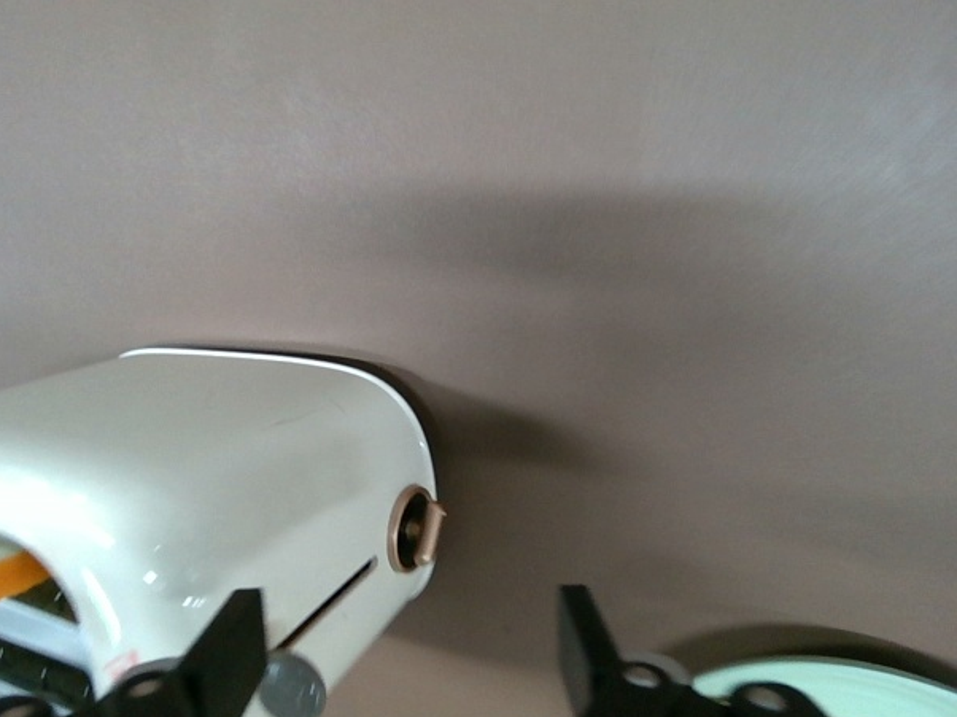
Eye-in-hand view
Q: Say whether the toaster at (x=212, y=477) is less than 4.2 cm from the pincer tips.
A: No.
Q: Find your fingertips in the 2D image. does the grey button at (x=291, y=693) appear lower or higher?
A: Lower.
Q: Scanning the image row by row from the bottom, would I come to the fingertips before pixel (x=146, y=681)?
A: No.
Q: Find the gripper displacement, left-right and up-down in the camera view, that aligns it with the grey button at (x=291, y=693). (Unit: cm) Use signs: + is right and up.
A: -4.0, -4.4
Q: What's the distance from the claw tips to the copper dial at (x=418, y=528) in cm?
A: 12.8
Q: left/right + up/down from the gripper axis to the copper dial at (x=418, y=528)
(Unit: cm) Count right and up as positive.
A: -0.8, -3.1
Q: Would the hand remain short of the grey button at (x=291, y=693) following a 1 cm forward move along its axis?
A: Yes.
